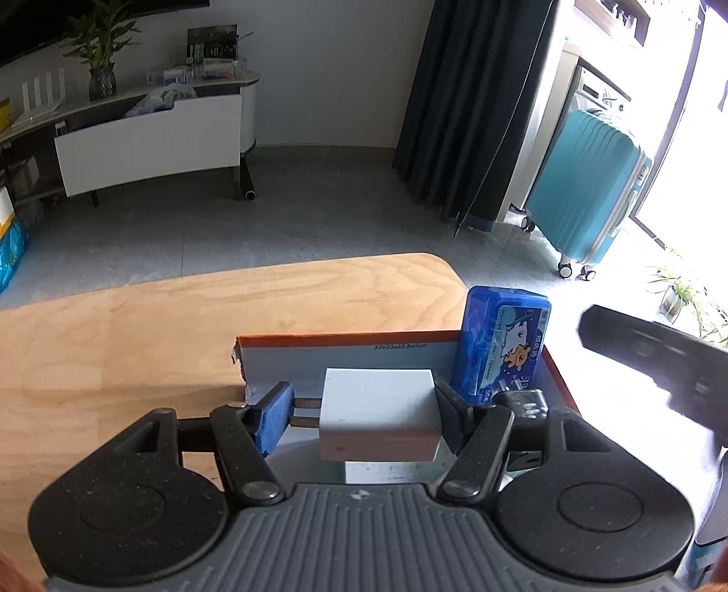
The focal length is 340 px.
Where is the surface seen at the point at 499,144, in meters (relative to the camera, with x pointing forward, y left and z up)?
(0.889, -0.411, 0.515)

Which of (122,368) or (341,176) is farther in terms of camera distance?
(341,176)

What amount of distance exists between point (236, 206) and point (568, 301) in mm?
1203

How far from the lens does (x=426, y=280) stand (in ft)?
1.123

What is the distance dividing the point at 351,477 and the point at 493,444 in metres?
0.134

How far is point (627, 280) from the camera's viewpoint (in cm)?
130.3

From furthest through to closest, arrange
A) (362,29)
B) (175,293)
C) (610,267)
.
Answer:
(610,267) → (362,29) → (175,293)

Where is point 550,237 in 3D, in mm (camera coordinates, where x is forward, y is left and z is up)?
(1188, -737, 304)

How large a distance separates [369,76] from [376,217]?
2.162 feet

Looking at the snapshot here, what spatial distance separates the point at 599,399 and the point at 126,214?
1633mm

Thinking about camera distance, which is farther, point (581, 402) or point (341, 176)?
point (341, 176)

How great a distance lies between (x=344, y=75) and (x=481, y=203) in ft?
2.512

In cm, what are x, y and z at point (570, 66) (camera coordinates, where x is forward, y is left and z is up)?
(95.5, -87.0, 104.5)

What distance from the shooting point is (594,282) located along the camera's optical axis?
1.201 m

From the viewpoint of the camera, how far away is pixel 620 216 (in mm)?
954

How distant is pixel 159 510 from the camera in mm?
47

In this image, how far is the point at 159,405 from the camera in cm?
19.9

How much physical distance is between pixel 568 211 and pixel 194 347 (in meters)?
1.294

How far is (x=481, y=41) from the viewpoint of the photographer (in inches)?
31.79

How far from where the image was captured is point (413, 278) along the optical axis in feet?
1.121

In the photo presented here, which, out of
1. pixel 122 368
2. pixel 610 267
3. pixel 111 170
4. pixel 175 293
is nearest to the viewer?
pixel 122 368

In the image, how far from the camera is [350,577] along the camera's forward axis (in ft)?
0.133
